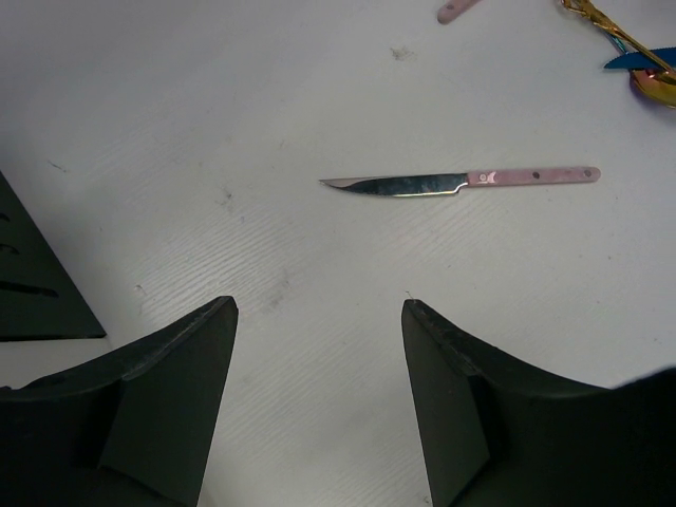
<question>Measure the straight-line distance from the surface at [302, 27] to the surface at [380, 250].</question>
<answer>approx. 20.5 cm</answer>
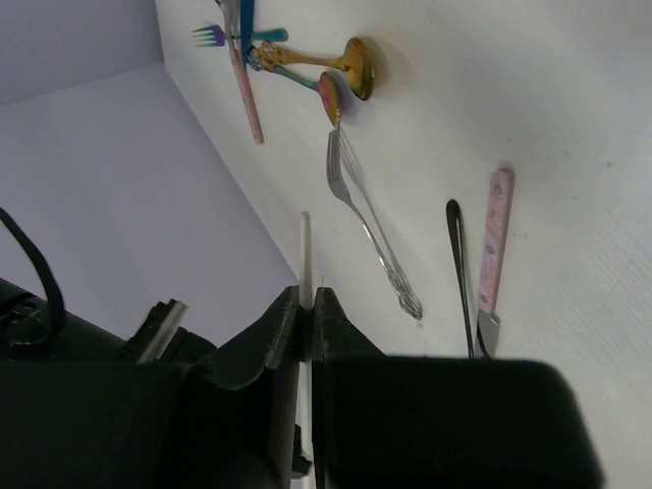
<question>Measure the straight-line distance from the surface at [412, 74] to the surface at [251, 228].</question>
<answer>approx. 46.1 cm</answer>
